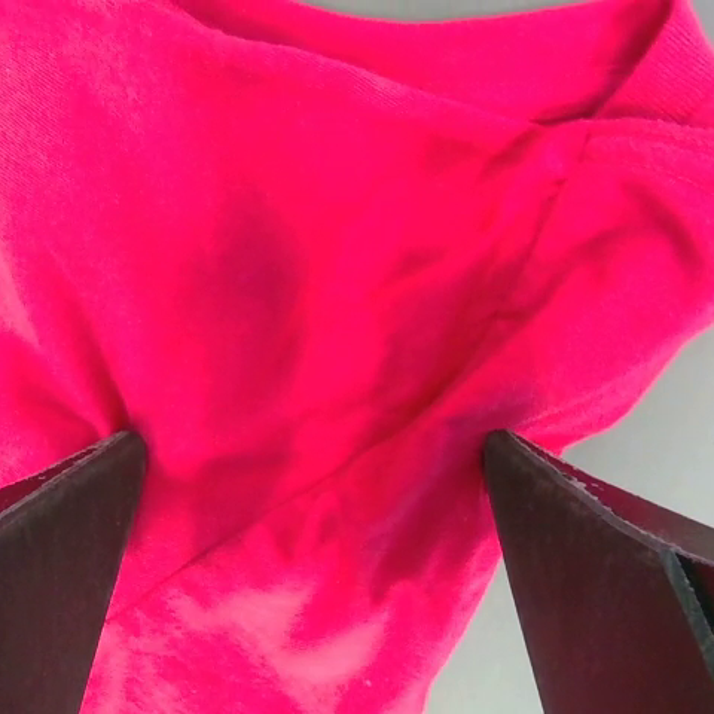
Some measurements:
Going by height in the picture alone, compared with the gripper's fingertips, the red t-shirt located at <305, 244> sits higher.
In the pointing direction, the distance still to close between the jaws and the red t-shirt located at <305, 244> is 2.8 centimetres.
